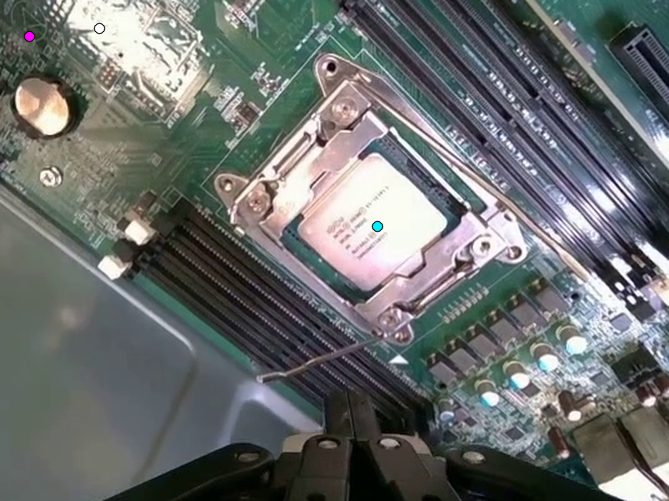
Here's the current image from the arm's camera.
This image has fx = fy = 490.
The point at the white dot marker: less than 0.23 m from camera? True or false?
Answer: true
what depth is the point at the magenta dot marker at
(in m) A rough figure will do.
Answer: 0.16
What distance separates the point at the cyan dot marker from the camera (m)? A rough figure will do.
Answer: 0.18
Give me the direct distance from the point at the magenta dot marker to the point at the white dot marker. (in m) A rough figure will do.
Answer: 0.03
